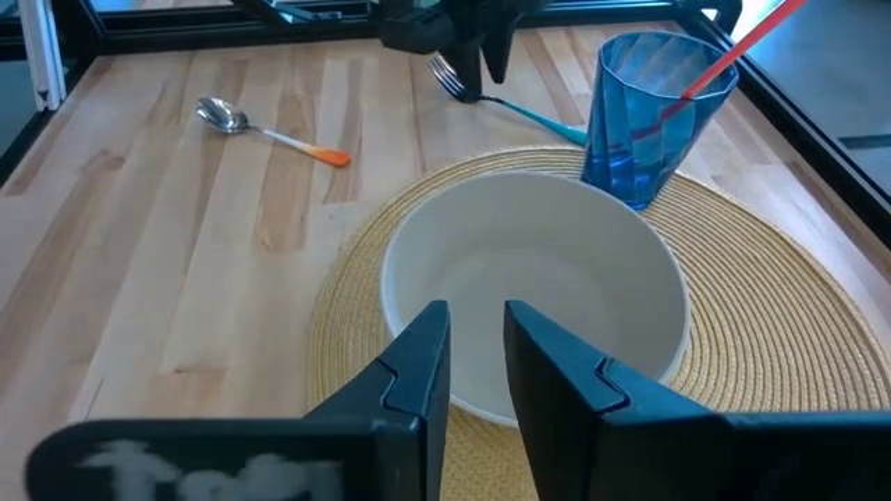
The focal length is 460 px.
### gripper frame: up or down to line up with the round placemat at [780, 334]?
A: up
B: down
B

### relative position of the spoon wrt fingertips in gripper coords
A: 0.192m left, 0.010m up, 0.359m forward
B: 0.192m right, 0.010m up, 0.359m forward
A

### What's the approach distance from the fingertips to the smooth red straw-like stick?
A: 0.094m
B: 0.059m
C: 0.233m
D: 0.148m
D

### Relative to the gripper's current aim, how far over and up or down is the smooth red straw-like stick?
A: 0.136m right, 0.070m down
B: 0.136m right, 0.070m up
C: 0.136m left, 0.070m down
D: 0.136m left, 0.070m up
B

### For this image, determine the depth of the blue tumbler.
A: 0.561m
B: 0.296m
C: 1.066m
B

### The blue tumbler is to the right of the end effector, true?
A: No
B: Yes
B

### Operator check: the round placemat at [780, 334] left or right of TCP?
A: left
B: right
B

